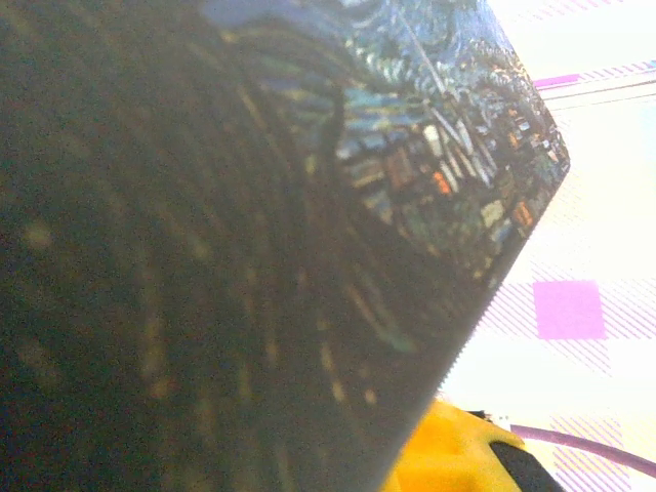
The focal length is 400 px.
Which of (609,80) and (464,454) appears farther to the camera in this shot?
(609,80)

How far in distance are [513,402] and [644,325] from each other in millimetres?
210

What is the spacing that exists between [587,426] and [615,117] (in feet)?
1.549

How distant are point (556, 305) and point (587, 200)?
0.173 metres

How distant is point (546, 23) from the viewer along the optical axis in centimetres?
52.0

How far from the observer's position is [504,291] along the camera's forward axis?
62.5 centimetres

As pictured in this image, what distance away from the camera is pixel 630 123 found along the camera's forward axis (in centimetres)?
62.2

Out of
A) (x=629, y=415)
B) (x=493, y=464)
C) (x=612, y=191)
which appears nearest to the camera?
(x=493, y=464)

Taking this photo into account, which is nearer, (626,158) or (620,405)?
(620,405)

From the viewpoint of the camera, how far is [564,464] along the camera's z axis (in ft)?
1.801

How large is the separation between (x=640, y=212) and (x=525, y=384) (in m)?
0.308

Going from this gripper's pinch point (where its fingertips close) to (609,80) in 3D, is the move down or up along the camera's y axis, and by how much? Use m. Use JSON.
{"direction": "up", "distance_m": 0.293}

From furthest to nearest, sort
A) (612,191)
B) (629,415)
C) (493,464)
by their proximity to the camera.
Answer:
(612,191), (629,415), (493,464)

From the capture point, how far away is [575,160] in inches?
25.07

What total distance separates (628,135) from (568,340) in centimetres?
33.4

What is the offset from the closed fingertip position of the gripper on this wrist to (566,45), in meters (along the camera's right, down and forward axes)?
(0.341, -0.318, 0.465)

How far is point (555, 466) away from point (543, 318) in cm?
20.4

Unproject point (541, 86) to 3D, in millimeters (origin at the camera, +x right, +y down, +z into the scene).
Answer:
(354, -259, 642)

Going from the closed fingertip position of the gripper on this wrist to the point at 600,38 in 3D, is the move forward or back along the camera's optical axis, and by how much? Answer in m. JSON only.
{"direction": "forward", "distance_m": 0.452}

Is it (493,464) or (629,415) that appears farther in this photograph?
(629,415)

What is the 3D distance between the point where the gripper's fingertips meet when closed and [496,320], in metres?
0.596

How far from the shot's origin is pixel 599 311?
0.579 m

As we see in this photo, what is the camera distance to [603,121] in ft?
2.088

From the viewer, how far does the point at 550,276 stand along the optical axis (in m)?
0.610

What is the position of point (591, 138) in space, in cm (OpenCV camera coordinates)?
(43.1, -17.3, 63.6)

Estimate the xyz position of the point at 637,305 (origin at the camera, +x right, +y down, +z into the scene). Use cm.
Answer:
(44.8, 8.3, 56.6)

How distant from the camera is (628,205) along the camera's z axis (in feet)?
1.964
